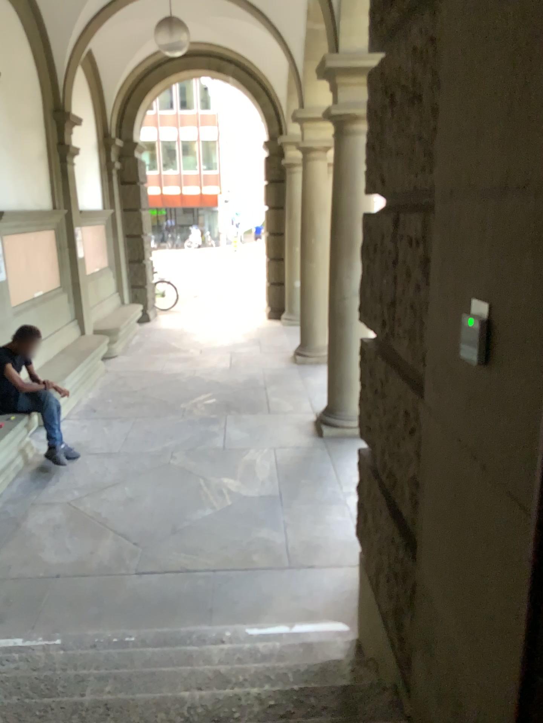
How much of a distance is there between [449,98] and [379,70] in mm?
921

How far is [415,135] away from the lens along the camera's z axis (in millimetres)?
1661

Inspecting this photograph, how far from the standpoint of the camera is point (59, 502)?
4.56 m

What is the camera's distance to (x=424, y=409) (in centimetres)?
155

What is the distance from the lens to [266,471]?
498 centimetres

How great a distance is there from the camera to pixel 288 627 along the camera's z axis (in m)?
3.01

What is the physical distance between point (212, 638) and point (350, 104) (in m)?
2.46

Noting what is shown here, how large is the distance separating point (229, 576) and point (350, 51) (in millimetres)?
2995

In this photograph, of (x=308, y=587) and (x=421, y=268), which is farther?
(x=308, y=587)

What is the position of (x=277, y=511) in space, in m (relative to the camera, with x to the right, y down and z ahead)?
(0.05, 1.19, 4.46)

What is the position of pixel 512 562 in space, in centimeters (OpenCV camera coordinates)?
(41, 36, 101)

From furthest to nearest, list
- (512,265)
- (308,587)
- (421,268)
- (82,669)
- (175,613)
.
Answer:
(308,587) > (175,613) > (82,669) > (421,268) > (512,265)

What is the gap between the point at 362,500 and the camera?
2.57 metres

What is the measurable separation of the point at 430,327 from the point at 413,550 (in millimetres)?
697

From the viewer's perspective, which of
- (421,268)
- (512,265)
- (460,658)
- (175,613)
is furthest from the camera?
(175,613)

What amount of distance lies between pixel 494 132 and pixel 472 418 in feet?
1.75

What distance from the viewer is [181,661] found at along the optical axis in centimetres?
250

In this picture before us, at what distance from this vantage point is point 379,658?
2246 mm

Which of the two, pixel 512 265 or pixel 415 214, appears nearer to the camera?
pixel 512 265

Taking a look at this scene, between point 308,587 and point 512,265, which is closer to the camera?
point 512,265

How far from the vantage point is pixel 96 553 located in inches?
156

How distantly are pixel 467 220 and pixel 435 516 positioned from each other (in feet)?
2.35

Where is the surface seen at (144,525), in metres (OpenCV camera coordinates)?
(-0.91, 1.24, 4.28)
